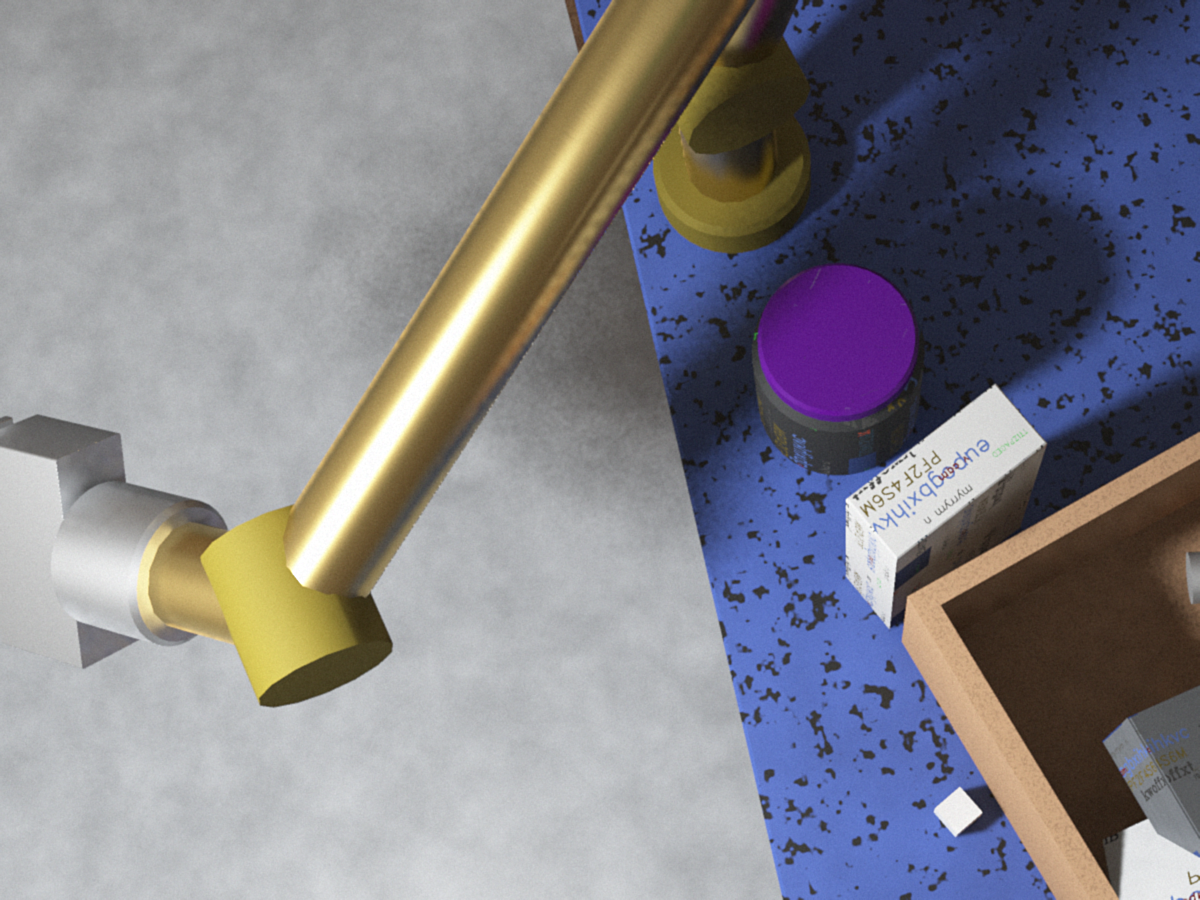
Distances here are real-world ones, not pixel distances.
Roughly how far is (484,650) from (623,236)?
400 mm

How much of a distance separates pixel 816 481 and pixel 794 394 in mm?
115

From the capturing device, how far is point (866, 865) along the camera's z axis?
1203 millimetres

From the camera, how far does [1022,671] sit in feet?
3.998

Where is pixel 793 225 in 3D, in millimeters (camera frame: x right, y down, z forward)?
(109, -126, 1296)

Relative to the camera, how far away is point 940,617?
111.3cm

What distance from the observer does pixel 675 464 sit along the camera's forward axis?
2043 mm

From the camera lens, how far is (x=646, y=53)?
95.5 centimetres

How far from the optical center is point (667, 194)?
1276 mm

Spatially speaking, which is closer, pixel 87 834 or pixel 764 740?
pixel 764 740

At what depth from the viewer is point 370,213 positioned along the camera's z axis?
84.07 inches

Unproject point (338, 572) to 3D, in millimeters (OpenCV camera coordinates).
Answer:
(-117, 55, 1033)

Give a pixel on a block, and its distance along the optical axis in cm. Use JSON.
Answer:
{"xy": [957, 812], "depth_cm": 118.9}

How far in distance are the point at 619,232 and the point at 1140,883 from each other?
1.136 m

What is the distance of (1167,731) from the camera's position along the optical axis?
1.073 m

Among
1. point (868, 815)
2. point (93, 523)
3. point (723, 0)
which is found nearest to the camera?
point (723, 0)

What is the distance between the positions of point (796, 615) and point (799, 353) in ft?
0.524

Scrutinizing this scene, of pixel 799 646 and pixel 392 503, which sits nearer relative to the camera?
pixel 392 503
